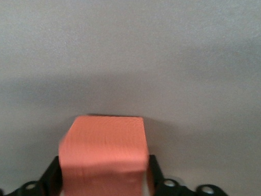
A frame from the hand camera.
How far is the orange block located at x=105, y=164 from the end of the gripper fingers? About 3.1 cm straight-line.
